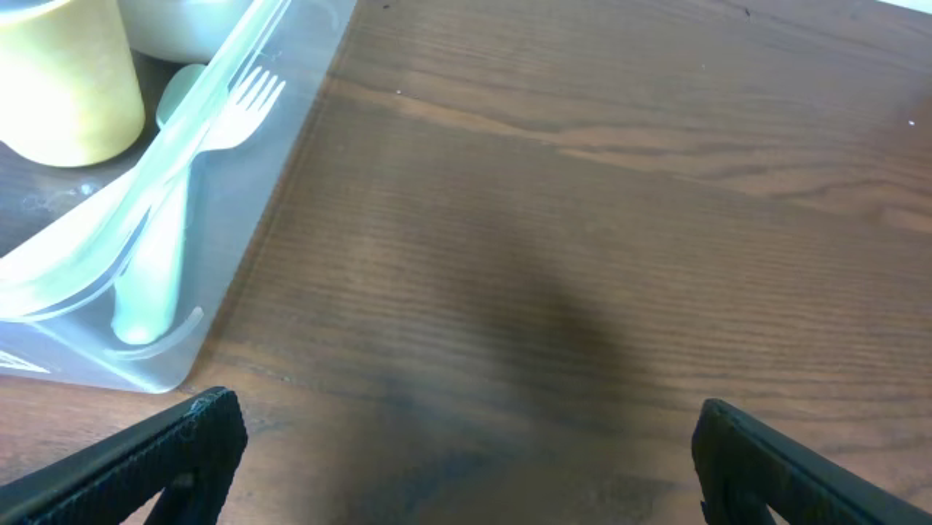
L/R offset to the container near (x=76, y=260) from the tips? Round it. Left 4in
